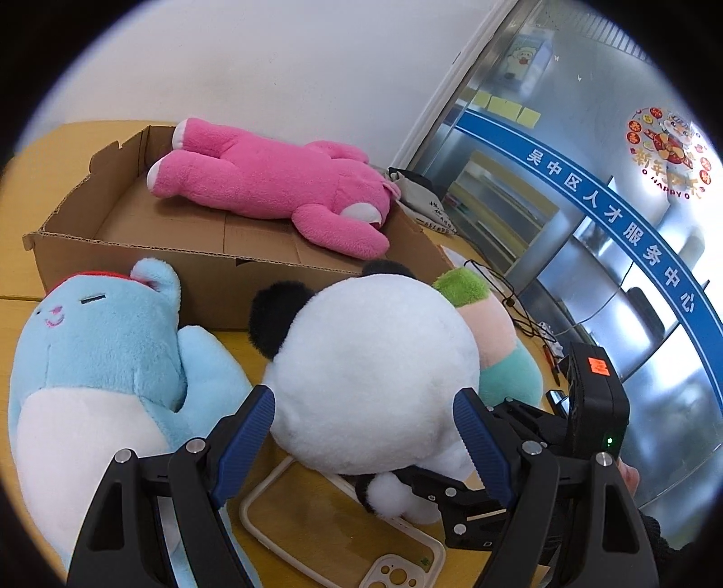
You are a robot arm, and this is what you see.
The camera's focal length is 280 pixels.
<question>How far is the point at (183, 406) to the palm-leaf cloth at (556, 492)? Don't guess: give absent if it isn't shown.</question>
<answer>absent</answer>
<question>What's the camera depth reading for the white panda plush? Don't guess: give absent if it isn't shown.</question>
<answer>5.0 inches</answer>
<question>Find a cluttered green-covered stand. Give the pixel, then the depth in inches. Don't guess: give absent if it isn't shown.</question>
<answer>absent</answer>
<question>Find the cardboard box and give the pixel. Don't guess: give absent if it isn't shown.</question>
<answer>(135, 253)</answer>
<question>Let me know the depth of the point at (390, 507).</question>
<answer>5.6 inches</answer>
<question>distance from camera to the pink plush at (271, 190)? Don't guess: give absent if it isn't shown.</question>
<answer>12.2 inches</answer>
